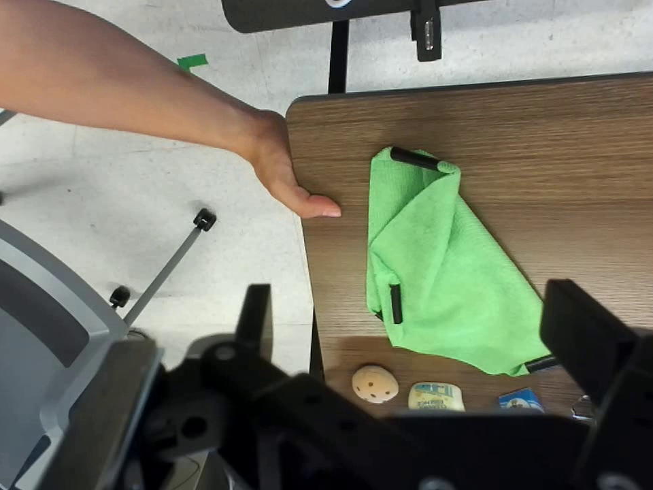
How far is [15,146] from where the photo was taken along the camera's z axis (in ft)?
4.783

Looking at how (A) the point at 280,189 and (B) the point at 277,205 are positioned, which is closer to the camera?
(A) the point at 280,189

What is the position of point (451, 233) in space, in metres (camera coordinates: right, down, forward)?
(0.124, -0.012, 0.495)

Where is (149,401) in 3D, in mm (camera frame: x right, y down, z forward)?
(-35, 31, 97)

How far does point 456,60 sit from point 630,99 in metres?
0.733

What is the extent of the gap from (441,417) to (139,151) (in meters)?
1.447

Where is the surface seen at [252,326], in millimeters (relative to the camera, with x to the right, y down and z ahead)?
(-19, 21, 127)

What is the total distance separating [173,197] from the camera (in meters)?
1.474

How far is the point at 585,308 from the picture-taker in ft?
0.453

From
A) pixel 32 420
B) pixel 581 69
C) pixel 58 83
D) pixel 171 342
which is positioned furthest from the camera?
pixel 171 342

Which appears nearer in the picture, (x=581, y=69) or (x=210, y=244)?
(x=581, y=69)

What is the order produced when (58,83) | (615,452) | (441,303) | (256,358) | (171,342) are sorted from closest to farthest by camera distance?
(615,452)
(256,358)
(58,83)
(441,303)
(171,342)

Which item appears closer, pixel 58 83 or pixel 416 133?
pixel 58 83

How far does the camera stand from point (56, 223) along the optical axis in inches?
63.15

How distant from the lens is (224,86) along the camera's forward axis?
124.7cm

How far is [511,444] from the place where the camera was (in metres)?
0.088

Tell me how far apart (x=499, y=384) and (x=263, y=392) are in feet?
1.892

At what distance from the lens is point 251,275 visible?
5.230 feet

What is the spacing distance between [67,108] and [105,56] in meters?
0.045

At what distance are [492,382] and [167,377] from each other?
1.850 ft

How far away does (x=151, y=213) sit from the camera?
1.521 metres

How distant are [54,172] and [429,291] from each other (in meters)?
1.356

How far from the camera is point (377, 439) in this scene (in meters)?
0.079
